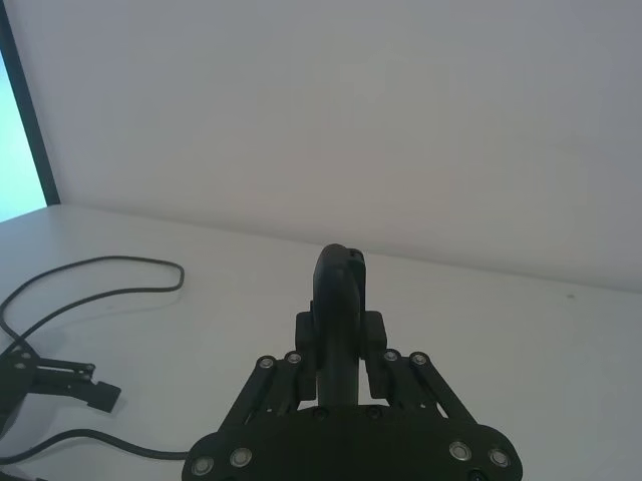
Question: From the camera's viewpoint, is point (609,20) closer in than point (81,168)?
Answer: yes

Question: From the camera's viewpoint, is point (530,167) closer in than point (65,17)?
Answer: yes

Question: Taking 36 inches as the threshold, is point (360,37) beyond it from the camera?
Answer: no

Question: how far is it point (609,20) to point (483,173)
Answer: Just about 8.2 inches.

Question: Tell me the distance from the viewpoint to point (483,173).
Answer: Around 21.1 inches.

